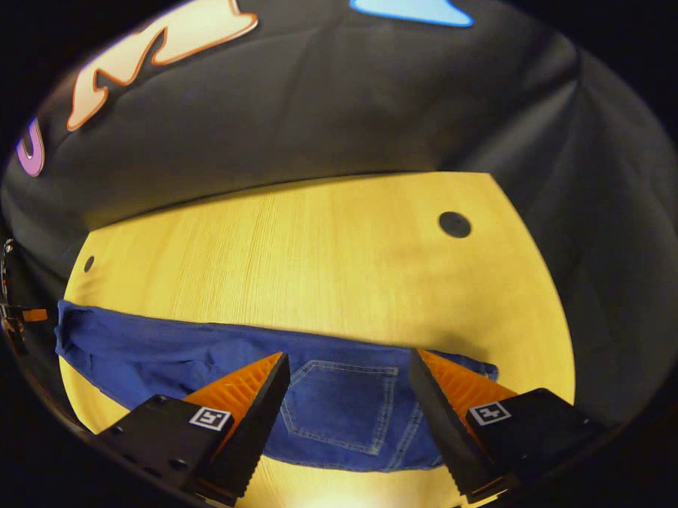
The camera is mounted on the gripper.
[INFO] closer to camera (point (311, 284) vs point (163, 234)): Point (311, 284).
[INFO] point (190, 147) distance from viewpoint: 11.5 inches.
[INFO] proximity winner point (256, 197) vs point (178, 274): Point (178, 274).
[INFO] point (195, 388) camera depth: 8.0 inches.
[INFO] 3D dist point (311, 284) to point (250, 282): 3.4 inches.
